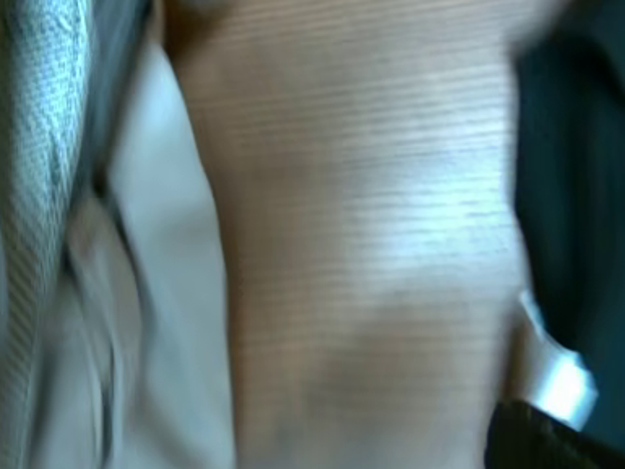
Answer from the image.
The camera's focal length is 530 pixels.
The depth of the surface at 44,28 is 8.6 centimeters.
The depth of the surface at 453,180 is 17.6 centimeters.
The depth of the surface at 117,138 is 14.0 centimeters.
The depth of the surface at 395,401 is 18.0 centimeters.
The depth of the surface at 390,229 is 17.8 centimeters.
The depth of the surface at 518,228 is 17.6 centimeters.
